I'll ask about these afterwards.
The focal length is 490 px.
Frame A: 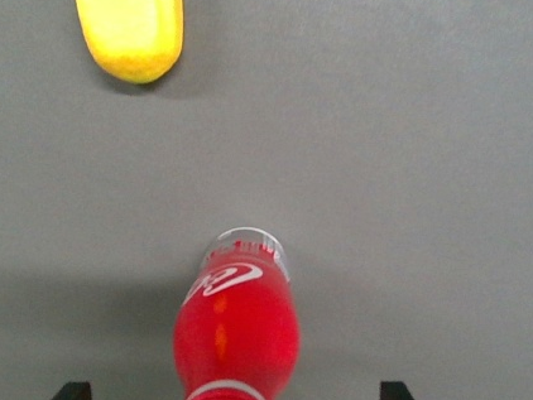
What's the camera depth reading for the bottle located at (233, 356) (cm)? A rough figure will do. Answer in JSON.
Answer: {"answer_cm": 15}
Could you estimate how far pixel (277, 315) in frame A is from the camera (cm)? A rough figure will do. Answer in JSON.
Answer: {"answer_cm": 17}
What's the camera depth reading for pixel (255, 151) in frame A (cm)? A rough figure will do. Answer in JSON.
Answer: {"answer_cm": 29}
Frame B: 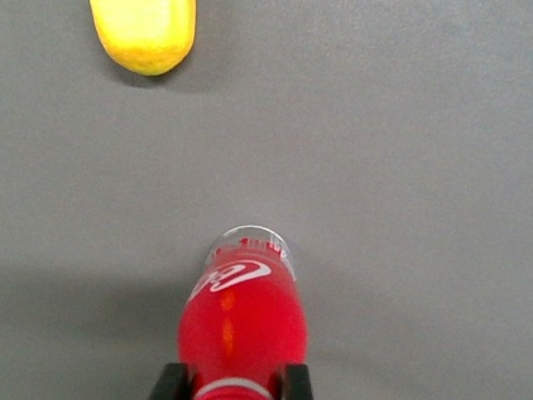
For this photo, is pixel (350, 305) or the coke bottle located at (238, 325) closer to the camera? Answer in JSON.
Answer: {"answer": "coke bottle located at (238, 325)"}
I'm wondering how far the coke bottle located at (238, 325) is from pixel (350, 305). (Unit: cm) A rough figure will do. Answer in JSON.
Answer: {"answer_cm": 16}
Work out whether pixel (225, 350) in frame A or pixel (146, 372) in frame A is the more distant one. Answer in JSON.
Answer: {"answer": "pixel (146, 372) in frame A"}
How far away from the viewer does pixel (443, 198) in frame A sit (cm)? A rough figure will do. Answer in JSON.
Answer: {"answer_cm": 30}
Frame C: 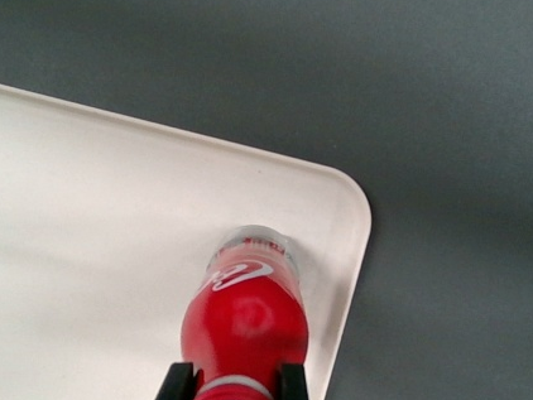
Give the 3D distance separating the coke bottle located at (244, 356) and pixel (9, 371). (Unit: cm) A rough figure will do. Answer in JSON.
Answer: {"answer_cm": 26}
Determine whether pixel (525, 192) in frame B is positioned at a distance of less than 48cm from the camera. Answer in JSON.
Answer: {"answer": true}
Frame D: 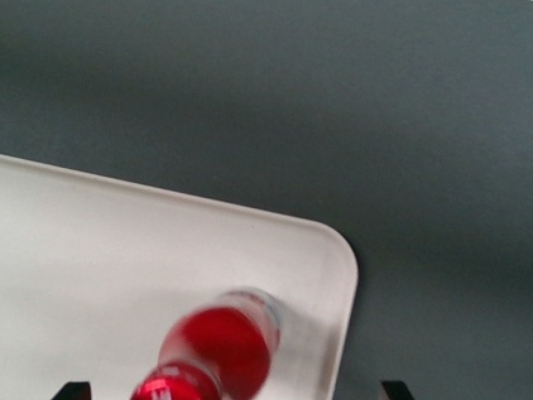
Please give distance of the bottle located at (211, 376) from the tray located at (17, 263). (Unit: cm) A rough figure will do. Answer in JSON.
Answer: {"answer_cm": 24}
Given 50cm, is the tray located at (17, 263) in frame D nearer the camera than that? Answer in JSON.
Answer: {"answer": true}
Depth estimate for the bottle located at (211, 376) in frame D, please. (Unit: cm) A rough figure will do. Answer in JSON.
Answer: {"answer_cm": 17}
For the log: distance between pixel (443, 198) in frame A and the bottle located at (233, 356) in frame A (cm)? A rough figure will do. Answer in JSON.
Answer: {"answer_cm": 20}
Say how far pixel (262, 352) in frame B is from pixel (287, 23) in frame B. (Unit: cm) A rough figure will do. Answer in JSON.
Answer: {"answer_cm": 20}
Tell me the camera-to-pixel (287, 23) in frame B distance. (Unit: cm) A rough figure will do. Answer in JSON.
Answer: {"answer_cm": 28}
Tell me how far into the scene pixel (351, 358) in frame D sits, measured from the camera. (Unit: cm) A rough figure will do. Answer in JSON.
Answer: {"answer_cm": 33}
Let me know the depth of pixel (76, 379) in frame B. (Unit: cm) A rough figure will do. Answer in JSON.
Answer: {"answer_cm": 30}
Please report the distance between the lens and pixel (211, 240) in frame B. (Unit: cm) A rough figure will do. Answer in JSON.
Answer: {"answer_cm": 29}
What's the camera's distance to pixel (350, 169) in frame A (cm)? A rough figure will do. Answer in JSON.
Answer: {"answer_cm": 29}
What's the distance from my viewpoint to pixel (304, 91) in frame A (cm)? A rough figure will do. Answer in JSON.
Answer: {"answer_cm": 29}
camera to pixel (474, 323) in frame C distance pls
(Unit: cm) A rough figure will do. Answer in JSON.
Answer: {"answer_cm": 31}
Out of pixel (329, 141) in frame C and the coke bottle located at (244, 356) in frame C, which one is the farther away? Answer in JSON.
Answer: {"answer": "pixel (329, 141) in frame C"}
